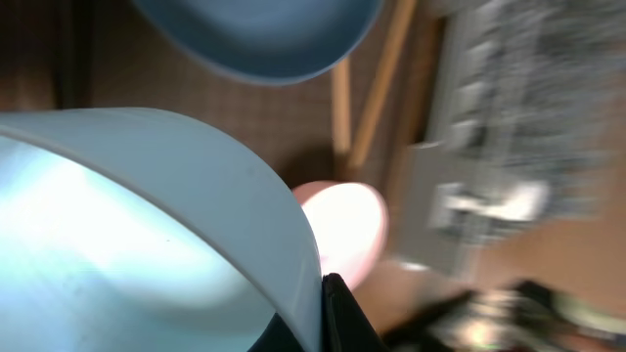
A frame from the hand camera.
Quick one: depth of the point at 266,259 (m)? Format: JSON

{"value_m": 0.067}

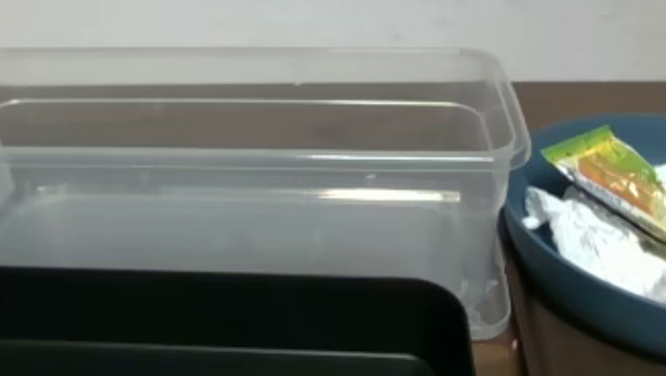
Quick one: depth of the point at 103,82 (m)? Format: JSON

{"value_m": 0.413}

